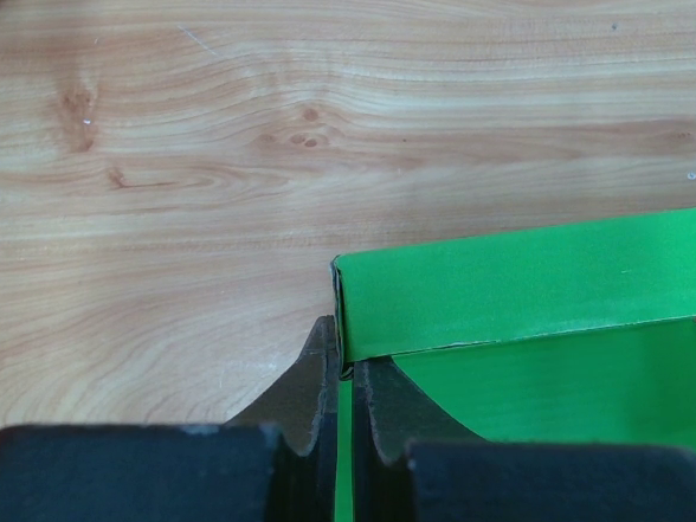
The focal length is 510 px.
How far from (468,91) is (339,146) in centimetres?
5.4

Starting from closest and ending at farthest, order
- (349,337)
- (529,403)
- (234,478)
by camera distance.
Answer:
(234,478) < (349,337) < (529,403)

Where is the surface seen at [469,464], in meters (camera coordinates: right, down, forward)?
(0.008, 0.013, 0.032)

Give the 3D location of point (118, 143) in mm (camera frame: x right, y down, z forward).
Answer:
(-89, -45, 198)

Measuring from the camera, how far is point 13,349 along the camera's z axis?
0.19 m

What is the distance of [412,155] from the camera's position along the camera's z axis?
0.19m

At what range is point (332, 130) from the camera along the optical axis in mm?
196

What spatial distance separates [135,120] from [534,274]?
0.536 ft

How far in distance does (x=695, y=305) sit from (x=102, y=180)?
19.4 cm

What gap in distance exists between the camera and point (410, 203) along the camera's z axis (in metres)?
0.19

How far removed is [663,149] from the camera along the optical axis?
191 mm

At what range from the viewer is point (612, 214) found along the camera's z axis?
18.9 cm

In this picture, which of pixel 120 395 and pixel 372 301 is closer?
pixel 372 301

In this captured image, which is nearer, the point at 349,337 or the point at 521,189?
the point at 349,337

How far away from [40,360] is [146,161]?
8.4cm

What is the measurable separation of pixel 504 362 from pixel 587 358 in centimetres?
2.9

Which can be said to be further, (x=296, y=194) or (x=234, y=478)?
(x=296, y=194)

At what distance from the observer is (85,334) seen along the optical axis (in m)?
0.19

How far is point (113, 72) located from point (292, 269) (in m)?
0.11

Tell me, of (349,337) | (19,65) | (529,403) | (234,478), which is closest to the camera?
(234,478)

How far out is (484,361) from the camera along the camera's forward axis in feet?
0.59

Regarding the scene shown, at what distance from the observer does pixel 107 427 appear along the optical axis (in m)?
0.03

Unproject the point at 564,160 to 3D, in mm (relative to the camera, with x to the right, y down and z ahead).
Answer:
(81, -38, 192)
